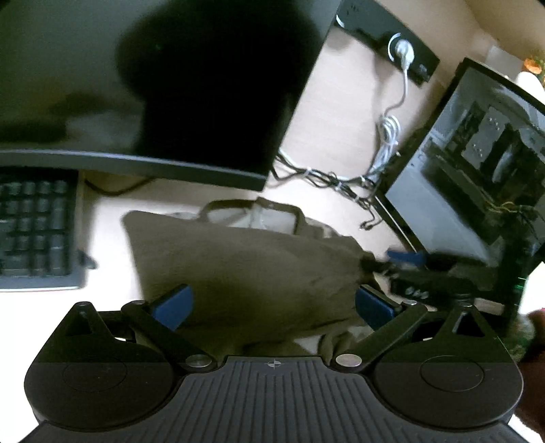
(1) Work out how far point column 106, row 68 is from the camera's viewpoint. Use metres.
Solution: 0.133 metres
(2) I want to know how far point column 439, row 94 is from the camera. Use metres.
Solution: 0.447 metres
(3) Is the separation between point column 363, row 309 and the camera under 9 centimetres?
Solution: no
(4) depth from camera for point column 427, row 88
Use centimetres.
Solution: 43.1 centimetres
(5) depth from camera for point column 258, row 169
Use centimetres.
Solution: 23.5 centimetres
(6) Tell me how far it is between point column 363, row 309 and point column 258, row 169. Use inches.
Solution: 6.4 inches
